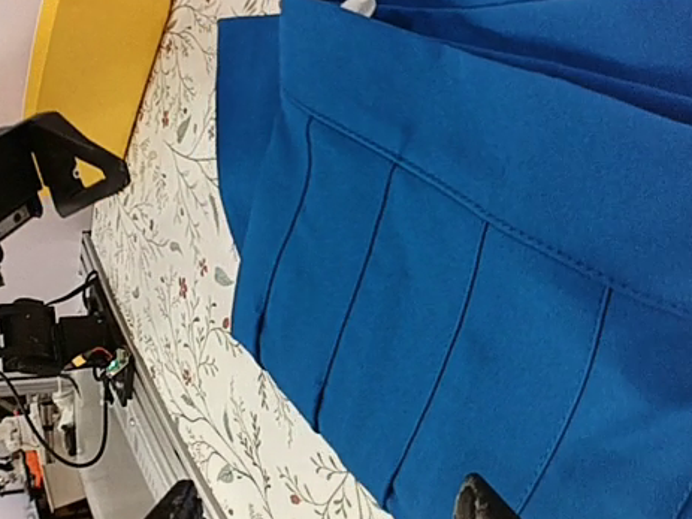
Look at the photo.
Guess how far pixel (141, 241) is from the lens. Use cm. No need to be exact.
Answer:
approx. 50 cm
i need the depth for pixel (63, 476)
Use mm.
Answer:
approx. 1417 mm
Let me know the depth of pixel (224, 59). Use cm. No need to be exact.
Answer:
approx. 25 cm
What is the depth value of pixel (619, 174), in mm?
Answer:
approx. 104 mm
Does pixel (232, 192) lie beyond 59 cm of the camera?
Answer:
no
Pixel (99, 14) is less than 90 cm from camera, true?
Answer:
yes
